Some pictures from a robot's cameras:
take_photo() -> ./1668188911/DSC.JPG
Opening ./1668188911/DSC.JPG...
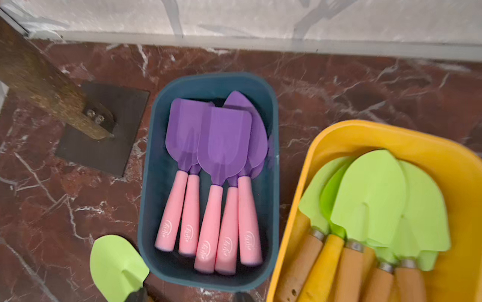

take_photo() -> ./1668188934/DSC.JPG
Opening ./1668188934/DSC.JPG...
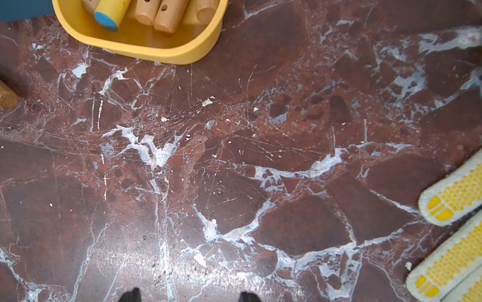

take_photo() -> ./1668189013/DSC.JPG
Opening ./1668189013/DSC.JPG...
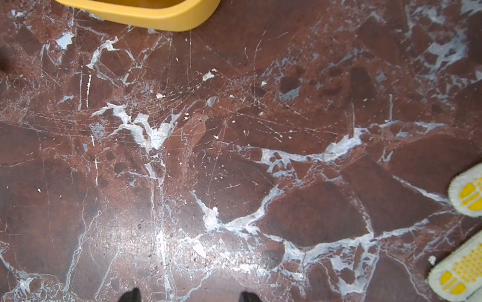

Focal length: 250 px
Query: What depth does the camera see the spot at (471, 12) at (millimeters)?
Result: 239 millimeters
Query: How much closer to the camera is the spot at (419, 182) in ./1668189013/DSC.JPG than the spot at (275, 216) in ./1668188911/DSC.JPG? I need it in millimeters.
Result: 40 millimeters
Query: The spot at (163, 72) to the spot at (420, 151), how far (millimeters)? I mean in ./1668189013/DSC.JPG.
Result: 233 millimeters
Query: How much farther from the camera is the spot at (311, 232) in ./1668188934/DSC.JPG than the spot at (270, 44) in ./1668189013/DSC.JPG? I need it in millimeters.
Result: 37 millimeters
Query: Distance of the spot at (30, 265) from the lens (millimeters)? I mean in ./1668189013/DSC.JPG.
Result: 254 millimeters
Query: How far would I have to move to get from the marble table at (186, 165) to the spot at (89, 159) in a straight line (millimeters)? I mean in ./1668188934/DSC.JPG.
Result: 120 millimeters
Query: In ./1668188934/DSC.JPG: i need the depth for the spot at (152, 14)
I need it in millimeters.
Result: 238 millimeters
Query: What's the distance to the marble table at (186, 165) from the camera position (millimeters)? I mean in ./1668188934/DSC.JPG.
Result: 272 millimeters
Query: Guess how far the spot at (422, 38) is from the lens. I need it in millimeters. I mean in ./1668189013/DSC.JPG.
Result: 240 millimeters
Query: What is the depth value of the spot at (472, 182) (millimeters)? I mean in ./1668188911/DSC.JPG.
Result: 301 millimeters
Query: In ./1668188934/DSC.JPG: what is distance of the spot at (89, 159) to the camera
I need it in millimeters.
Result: 271 millimeters
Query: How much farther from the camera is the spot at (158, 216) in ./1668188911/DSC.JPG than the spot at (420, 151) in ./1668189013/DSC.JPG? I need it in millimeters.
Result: 88 millimeters
